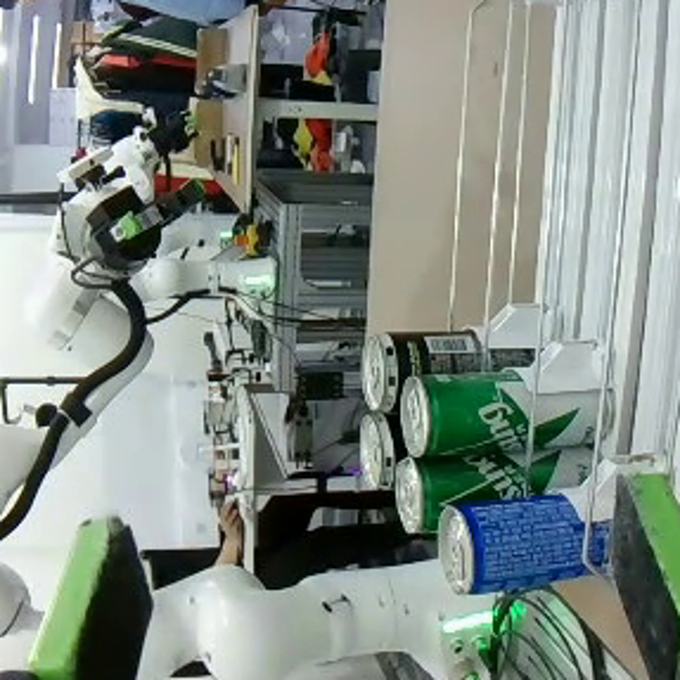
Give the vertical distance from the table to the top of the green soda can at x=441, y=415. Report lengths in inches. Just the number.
5.5
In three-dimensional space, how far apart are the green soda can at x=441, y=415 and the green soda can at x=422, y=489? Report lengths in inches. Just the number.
2.0
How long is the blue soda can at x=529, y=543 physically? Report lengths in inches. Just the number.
3.4
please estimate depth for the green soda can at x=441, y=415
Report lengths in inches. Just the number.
20.5
